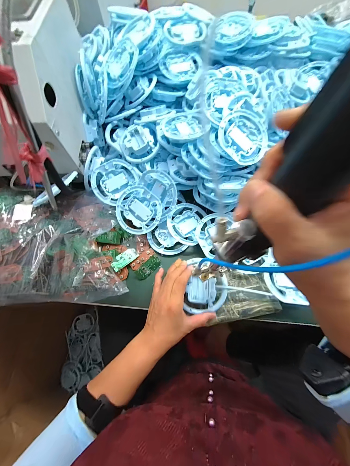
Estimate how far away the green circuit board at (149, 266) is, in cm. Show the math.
Edges: (136, 278), (158, 258)
Actual span ~ 6.4 cm
Span in the image = sqrt((158 - 136)**2 + (278 - 258)**2) = 30 px
Focal length ~ 190 px
Depth = focal length * actual span / span in the image = 190 * 6.4 / 30 = 40.5 cm
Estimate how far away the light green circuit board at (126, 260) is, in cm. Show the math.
Edges: (112, 268), (136, 250)
Actual span ~ 6.5 cm
Span in the image = sqrt((136 - 112)**2 + (268 - 250)**2) = 30 px
Depth = focal length * actual span / span in the image = 190 * 6.5 / 30 = 41.2 cm
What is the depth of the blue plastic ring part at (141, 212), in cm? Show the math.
Edges: (138, 184), (138, 234)
Actual span ~ 11.4 cm
Span in the image = 234 - 184 = 50 px
Depth = focal length * actual span / span in the image = 190 * 11.4 / 50 = 43.3 cm
